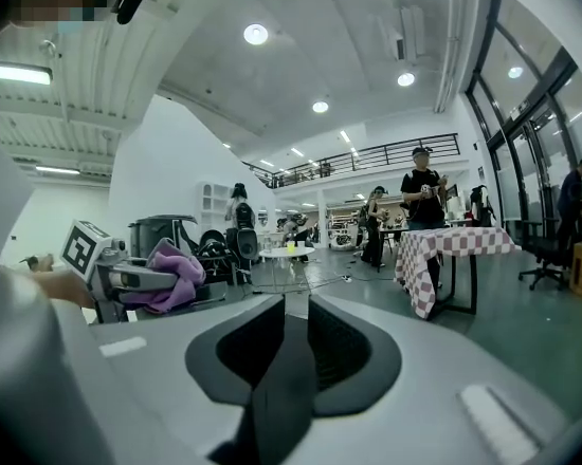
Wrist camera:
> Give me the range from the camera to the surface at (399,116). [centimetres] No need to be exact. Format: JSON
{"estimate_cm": 427}
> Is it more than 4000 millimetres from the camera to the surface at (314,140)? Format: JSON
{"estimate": true}
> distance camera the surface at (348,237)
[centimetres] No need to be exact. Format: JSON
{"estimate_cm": 518}
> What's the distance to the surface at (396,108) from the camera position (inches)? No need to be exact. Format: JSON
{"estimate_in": 161}
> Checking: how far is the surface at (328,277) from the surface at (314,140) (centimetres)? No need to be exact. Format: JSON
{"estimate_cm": 620}
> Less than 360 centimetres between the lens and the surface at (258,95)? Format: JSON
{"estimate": false}
